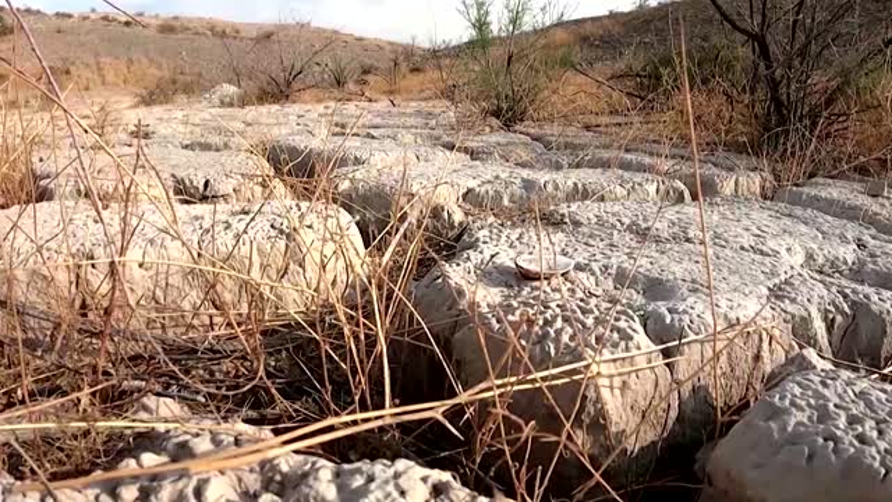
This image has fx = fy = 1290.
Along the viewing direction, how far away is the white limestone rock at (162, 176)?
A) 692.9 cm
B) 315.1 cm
B) 315.1 cm
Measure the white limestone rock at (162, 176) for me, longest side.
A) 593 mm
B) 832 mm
A) 593 mm
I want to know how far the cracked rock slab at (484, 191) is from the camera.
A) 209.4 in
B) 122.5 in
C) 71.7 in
B) 122.5 in
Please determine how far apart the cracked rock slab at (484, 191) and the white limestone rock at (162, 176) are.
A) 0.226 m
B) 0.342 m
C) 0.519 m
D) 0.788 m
D) 0.788 m
